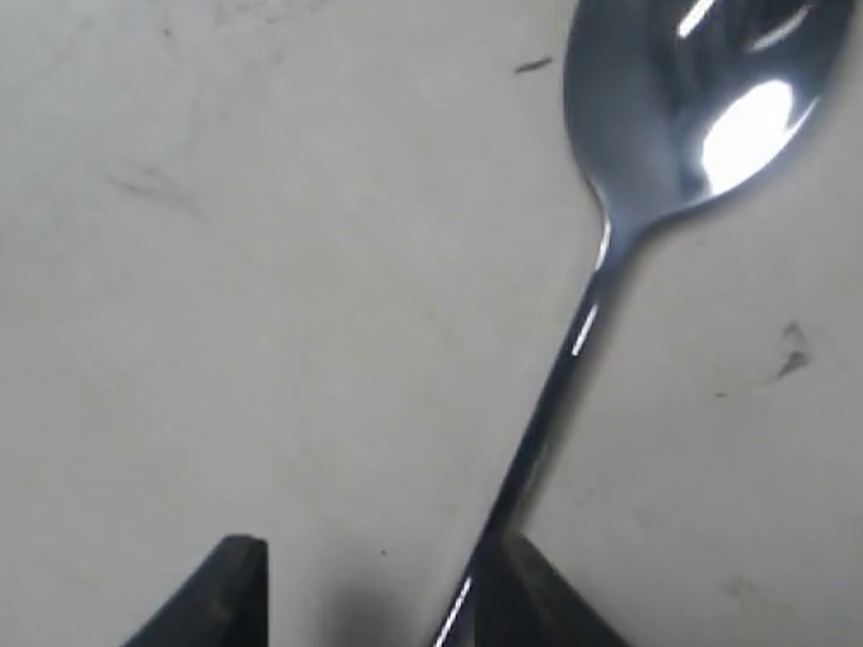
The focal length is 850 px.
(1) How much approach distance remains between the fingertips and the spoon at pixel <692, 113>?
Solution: About 2.0 cm
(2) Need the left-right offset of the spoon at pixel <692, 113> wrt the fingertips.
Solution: Right by 4.4 cm
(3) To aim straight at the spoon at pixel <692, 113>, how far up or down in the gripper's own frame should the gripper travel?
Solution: Up by 6.4 cm
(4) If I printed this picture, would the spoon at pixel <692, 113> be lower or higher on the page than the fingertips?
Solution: Higher
